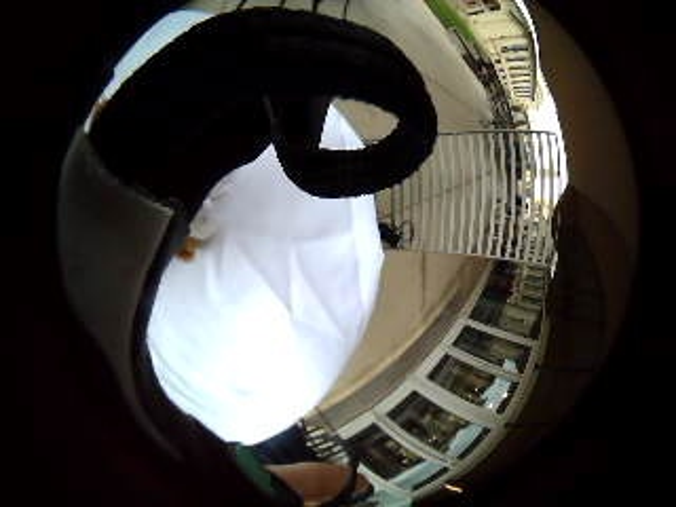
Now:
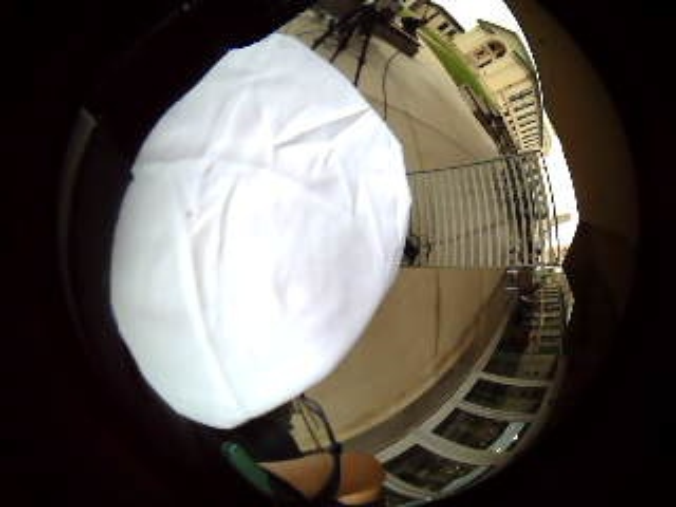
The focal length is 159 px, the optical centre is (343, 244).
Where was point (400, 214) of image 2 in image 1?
[373, 283]
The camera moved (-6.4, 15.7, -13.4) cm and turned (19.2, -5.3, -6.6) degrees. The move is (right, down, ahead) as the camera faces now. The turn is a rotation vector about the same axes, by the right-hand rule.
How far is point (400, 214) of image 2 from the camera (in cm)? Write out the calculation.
Same point in image 1: (373, 283)
Lens distortion: small
With the camera's turn undone = (373, 283) rotated by (-19.2, 5.3, 6.6) degrees = (386, 354)
Parallax in y = 354 - 214 = 140 px
Pixels from centre = 354 - 244 = 110 px
Depth = (focal length * move down - pixels from centre * move ahead) / parallax = (159 * 15.7 - 110 * (-13.4)) / 140 = (2496.3 - (-1474)) / 140 = 3970.3 / 140 = 28.4 cm
